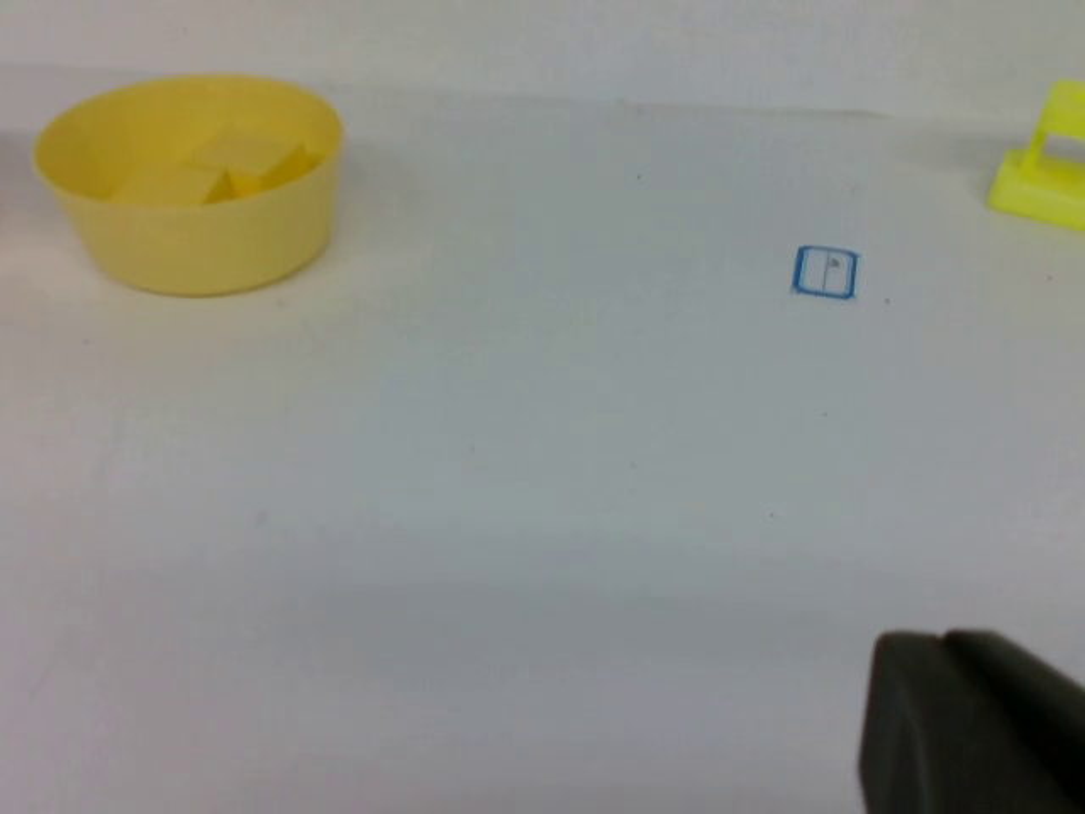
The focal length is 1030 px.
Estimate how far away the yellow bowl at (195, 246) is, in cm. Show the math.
Actual size: about 11.4 cm
Edge pixels: (50, 185), (336, 185)
Apparent size = 336 - 50 = 286 px
Depth = focal length * actual size / apparent size = 1030 * 11.4 / 286 = 41.1 cm
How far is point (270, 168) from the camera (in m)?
0.468
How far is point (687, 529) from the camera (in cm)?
34.9
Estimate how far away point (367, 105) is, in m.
0.587
